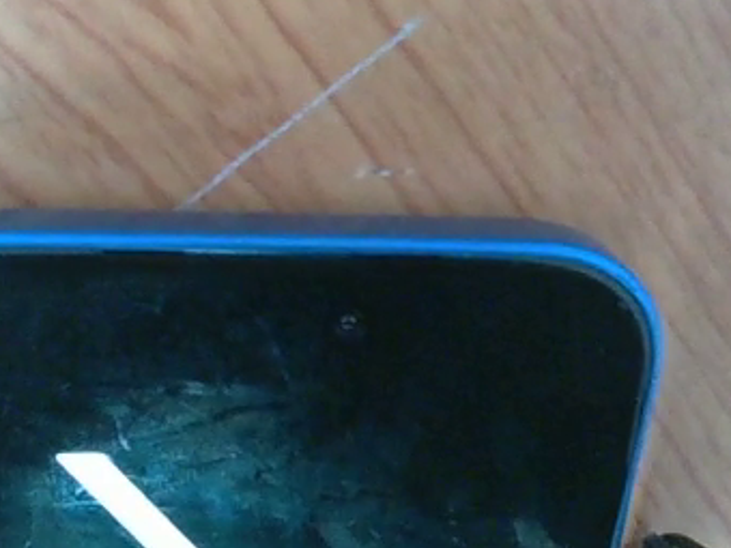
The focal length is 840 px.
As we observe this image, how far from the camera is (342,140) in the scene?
0.078 meters

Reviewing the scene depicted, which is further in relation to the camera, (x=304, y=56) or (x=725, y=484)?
(x=725, y=484)

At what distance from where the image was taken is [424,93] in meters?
0.077

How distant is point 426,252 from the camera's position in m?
0.073

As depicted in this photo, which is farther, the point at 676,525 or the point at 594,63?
the point at 676,525

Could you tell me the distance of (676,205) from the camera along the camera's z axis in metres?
0.084

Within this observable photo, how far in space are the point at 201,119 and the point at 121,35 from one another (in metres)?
0.010

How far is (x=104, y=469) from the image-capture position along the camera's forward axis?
7.6 centimetres

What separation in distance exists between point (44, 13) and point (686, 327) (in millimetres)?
69

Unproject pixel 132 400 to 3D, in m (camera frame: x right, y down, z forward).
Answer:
(-0.021, 0.011, 0.074)

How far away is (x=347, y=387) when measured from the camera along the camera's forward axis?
0.076 m

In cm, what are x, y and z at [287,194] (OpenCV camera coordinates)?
(-0.7, -0.7, 7.9)

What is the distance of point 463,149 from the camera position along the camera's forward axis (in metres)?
0.079

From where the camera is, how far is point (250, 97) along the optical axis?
0.247 ft

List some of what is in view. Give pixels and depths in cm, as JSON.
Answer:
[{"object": "phone", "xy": [269, 471], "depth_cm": 7.9}]

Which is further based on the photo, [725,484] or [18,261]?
[725,484]

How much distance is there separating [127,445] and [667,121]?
58mm
